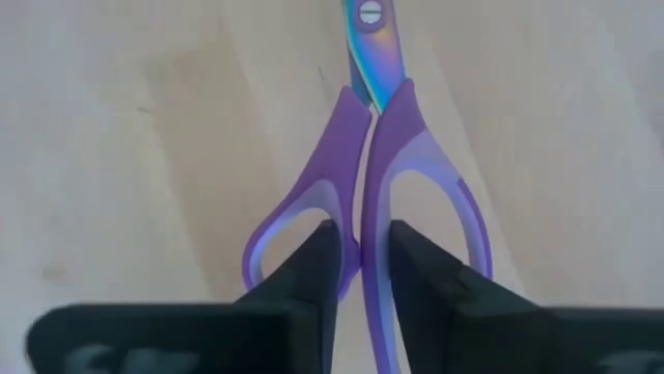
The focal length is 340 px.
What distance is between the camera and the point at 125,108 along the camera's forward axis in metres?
0.158

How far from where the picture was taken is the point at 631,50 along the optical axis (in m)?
0.173

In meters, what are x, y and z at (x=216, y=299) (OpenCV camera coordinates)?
(-0.052, 0.051, 0.152)

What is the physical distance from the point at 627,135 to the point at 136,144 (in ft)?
0.790

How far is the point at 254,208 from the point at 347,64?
82 mm

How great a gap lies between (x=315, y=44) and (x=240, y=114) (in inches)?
2.00

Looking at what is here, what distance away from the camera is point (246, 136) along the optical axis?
159 mm

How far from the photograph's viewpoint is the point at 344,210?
10.1 cm

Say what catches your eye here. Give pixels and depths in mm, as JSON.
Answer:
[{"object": "scissors", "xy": [365, 197], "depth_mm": 102}]

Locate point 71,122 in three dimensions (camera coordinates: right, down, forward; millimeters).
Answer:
(-122, -30, 156)

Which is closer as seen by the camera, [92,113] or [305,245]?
[305,245]

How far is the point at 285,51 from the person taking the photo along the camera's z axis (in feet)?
0.538

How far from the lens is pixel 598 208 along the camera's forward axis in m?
0.164

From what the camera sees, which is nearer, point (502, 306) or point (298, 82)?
point (502, 306)

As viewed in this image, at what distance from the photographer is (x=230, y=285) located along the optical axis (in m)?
0.153

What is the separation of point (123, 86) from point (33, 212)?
7.0cm

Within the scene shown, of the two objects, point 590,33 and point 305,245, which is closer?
point 305,245

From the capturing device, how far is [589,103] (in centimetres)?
16.9
